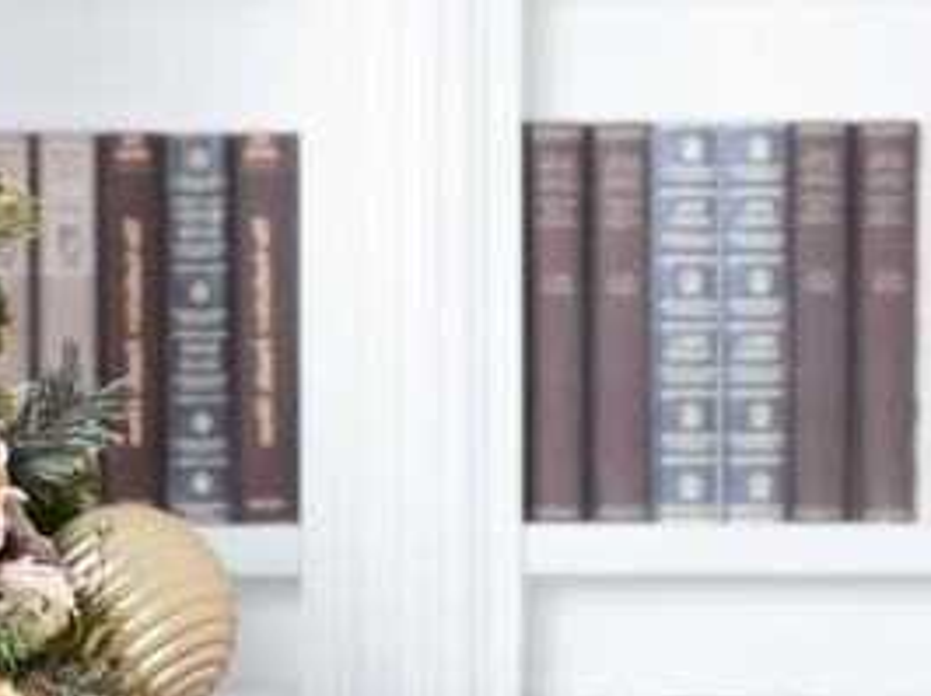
How wide does the hand have to open to take the brown book at column 887, row 320?
A) 10cm
B) 6cm
C) 4cm
C)
How wide does the hand have to open to take the book at column 820, row 320?
A) 4cm
B) 2cm
A)
How long is the brown book at column 887, row 320 in reality?
A) 50cm
B) 24cm
C) 17cm
D) 35cm
B)
